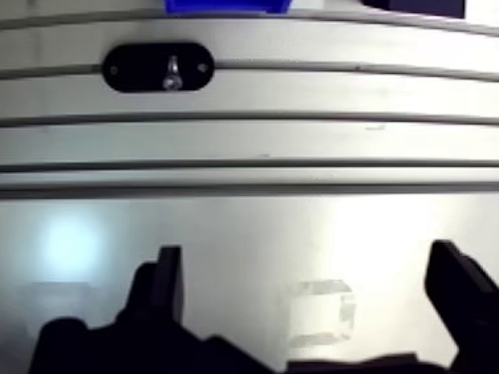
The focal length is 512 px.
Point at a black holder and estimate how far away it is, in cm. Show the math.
Pixel: (133, 68)
Opposite edges: (101, 68), (214, 65)
Span in pixels = sqrt((214 - 101)**2 + (68 - 65)**2) = 113 px
Real span ~ 10.5 cm
Distance from the camera = focal length * real span / span in pixels = 512 * 10.5 / 113 = 47.6 cm
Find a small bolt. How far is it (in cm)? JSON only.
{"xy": [172, 71], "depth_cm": 43.4}
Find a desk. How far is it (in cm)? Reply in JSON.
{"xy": [256, 142], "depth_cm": 50.4}
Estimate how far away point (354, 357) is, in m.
0.627
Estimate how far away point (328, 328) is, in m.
0.601
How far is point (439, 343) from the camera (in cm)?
62.6
